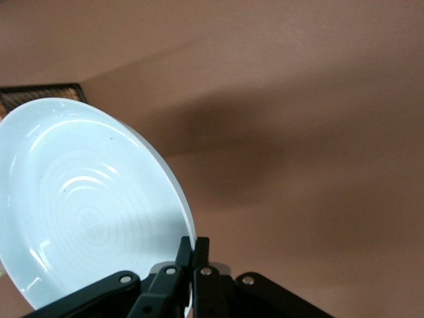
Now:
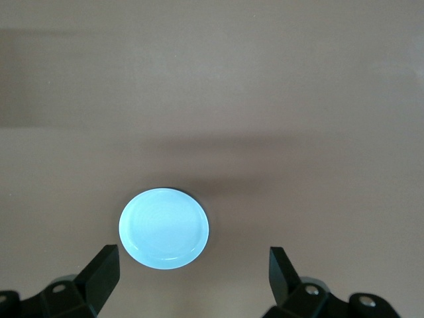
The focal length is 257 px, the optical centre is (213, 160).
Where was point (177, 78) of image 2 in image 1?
[330, 54]
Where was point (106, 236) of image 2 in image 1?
[268, 256]
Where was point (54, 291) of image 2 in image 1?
on the gripper
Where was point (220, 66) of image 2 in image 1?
[395, 15]
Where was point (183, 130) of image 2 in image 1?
[347, 120]
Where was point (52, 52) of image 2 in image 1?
[175, 70]
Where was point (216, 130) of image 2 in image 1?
[397, 110]
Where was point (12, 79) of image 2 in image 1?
[145, 111]
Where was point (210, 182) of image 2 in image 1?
[395, 179]
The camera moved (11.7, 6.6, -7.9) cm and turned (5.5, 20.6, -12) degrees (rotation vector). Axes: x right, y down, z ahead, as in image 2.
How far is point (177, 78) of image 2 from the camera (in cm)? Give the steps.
In image 1: (330, 54)
Lens distortion: small
With the camera's turn undone = (330, 54) rotated by (-5.5, -20.6, 12) degrees = (243, 105)
Shift in x = 243 - 177 = 66 px
Pixels from centre = 243 - 213 = 30 px
Depth = (focal length * move right - pixels from centre * move ahead) / shift = (257 * 11.7 - 30 * (-7.9)) / 66 = (3006.9 - (-237)) / 66 = 3243.9 / 66 = 49.1 cm
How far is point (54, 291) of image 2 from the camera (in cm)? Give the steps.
In image 1: it moves with the camera, so can't triangulate
Depth by eye ≈ 10.5 cm
